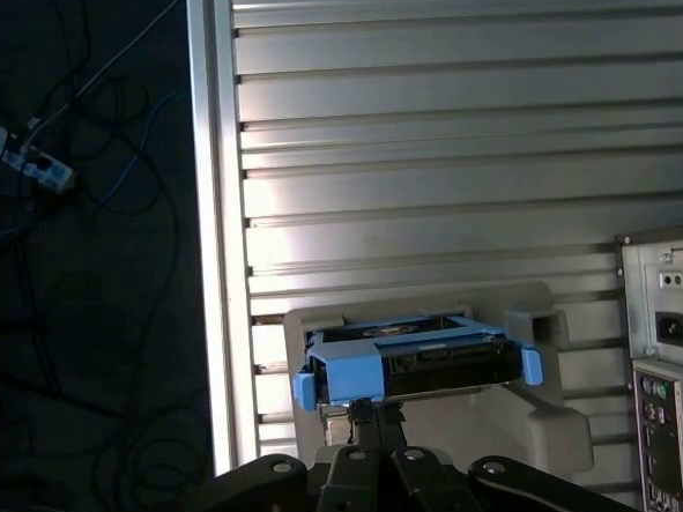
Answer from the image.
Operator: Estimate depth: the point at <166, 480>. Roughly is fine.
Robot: 46 in.
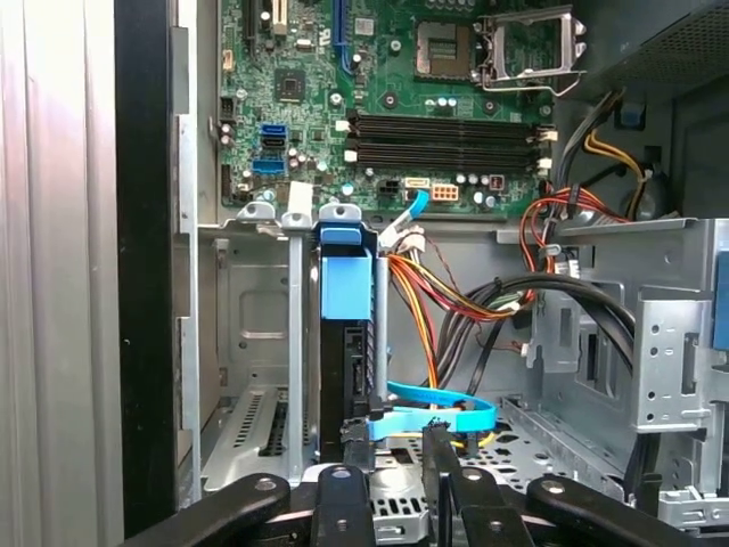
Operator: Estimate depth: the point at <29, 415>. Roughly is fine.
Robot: 13 in.
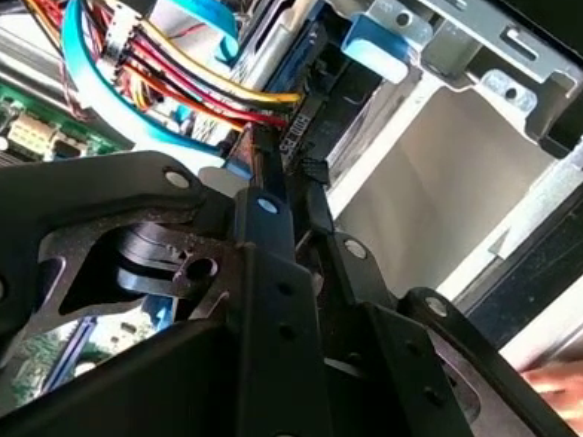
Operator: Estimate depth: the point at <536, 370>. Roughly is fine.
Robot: 17 in.
